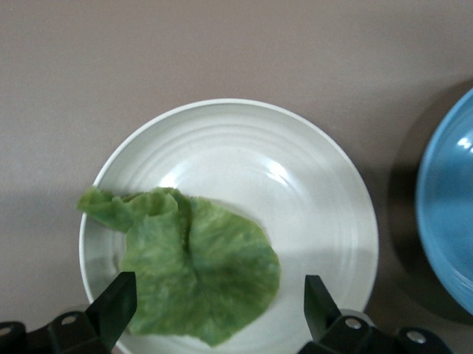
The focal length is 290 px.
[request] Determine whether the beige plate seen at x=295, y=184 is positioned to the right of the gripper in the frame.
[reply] Yes
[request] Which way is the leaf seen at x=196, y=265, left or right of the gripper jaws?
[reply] left
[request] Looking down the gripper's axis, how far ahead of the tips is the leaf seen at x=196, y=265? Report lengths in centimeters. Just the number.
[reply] 3.4
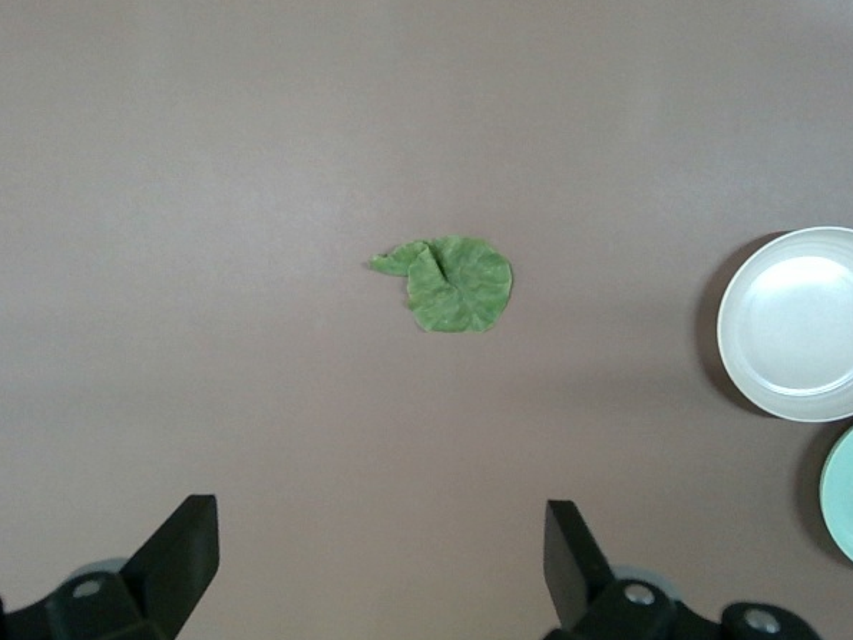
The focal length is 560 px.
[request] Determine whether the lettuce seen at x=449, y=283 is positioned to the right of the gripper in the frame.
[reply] Yes
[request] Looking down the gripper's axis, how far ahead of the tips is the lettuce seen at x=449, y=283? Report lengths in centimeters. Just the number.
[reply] 44.0
